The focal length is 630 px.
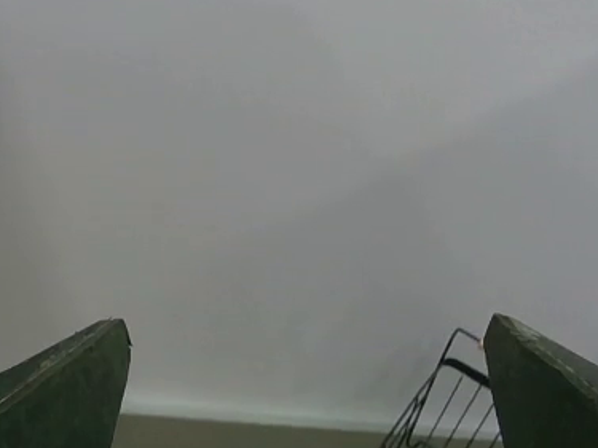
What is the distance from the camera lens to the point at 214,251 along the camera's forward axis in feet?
2.46

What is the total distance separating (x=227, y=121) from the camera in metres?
0.68

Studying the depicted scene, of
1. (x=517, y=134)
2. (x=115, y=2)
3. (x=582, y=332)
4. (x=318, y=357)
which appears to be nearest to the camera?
(x=115, y=2)

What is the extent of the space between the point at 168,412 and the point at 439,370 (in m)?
0.39

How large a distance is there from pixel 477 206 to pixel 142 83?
44.7 cm

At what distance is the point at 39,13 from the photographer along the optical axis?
591 millimetres

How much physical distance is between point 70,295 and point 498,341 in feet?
2.20

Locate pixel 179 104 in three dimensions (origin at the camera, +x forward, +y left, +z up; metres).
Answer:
(0.663, 0.126, 0.126)

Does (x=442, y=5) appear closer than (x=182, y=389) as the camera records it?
Yes

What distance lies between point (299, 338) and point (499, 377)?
71.4cm

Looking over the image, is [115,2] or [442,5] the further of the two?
[442,5]

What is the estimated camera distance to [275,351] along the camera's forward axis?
0.84 meters

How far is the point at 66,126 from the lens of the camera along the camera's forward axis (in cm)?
64.4

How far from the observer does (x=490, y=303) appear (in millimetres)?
900

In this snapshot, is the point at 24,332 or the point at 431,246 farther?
the point at 431,246

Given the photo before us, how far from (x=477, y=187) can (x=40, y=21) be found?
1.765ft

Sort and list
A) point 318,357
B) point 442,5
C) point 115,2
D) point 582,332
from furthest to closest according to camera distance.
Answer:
1. point 582,332
2. point 318,357
3. point 442,5
4. point 115,2

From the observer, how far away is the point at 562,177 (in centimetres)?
83.0

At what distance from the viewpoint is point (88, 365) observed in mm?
122

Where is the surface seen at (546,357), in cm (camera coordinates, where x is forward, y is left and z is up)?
(11.1, -4.5, -2.4)

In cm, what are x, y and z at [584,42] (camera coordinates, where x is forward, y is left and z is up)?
(74.7, -34.0, 21.6)

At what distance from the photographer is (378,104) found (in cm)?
71.9

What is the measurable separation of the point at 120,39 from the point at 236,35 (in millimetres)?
116
